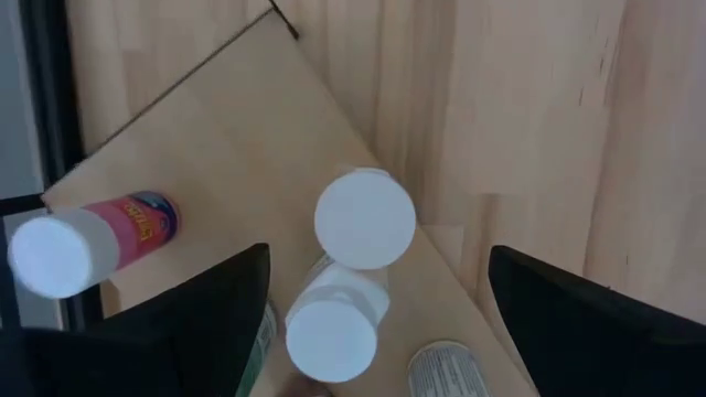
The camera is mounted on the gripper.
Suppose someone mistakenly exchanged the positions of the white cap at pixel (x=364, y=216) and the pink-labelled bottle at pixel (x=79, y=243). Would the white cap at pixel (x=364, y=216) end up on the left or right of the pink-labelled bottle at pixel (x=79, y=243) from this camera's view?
left

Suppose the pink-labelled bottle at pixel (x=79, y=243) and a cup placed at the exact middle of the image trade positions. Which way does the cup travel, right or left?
left

